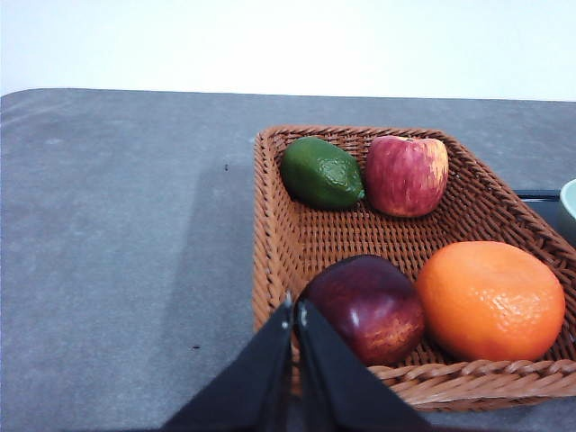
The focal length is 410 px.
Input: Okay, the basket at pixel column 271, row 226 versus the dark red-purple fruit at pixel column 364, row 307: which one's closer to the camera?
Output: the dark red-purple fruit
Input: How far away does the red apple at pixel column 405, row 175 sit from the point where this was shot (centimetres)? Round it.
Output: about 33 cm
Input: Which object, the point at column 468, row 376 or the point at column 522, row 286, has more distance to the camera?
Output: the point at column 522, row 286
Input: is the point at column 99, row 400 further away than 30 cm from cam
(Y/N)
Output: N
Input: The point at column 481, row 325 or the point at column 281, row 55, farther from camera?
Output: the point at column 281, row 55
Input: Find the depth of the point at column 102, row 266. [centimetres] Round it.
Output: about 31 cm
